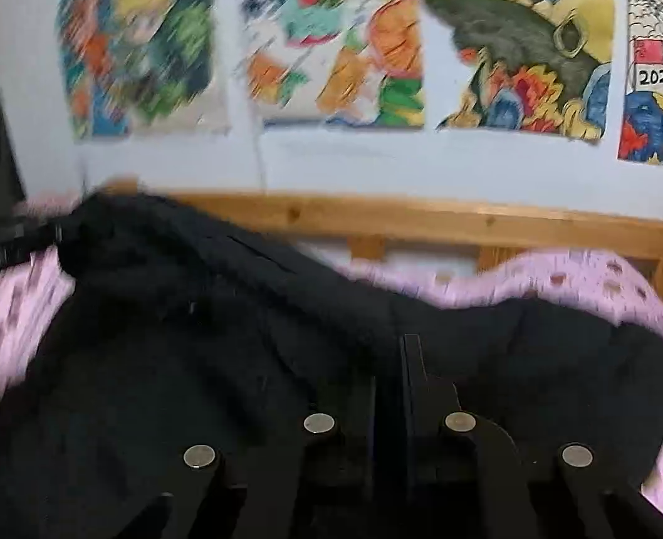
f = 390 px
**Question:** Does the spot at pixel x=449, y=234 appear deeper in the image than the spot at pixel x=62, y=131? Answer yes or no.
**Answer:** no

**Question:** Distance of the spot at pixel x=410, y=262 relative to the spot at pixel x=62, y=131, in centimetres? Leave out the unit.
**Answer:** 91

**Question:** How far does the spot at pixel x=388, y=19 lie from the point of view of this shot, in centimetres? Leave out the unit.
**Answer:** 43

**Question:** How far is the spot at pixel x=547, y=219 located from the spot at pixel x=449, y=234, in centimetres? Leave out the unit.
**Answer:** 13

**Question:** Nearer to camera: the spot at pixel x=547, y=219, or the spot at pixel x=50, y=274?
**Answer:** spot at pixel x=50, y=274

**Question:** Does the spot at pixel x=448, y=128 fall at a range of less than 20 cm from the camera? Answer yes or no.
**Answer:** no

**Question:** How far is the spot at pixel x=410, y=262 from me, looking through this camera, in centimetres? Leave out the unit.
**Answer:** 58

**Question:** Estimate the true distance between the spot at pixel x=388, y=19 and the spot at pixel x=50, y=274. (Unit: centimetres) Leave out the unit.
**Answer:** 52

